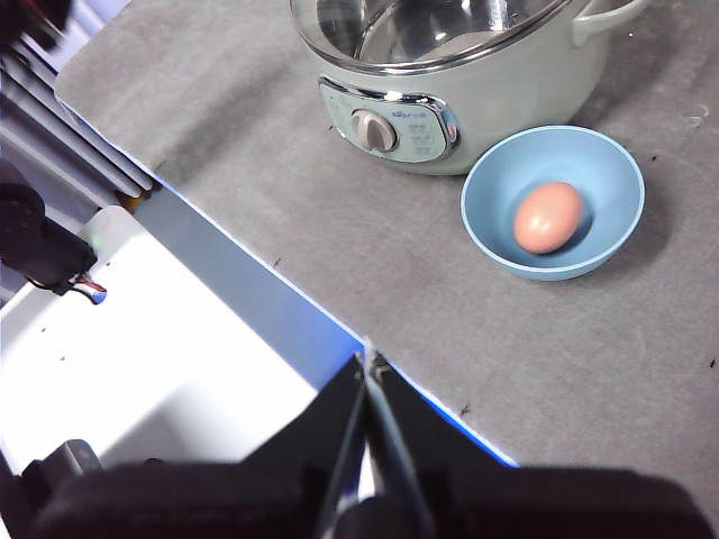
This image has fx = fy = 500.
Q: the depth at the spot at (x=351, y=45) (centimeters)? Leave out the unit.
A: 44.7
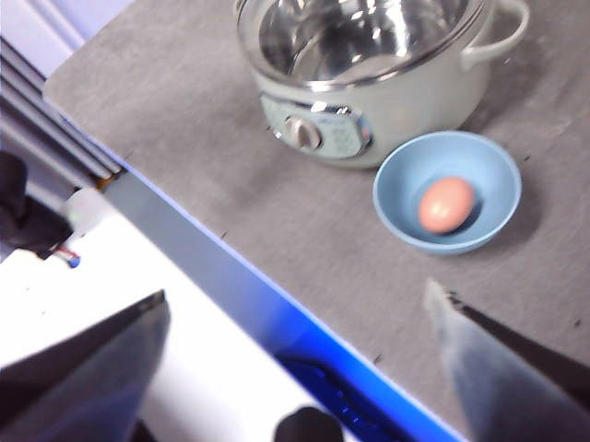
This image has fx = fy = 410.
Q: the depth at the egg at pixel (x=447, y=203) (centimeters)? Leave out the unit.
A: 37.0
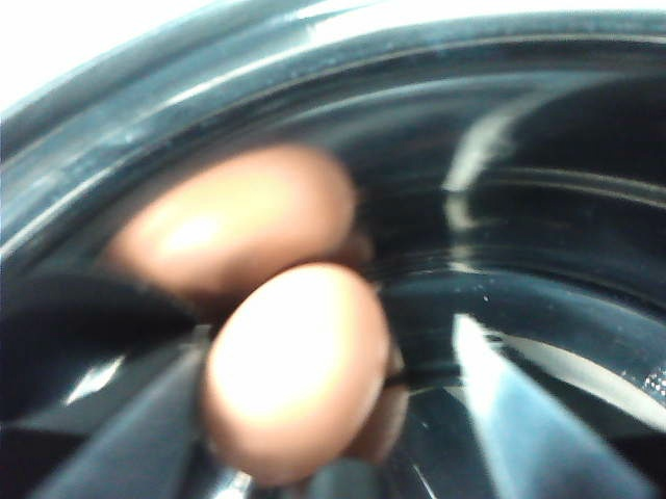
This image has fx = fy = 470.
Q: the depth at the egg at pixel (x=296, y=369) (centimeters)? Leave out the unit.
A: 9.3
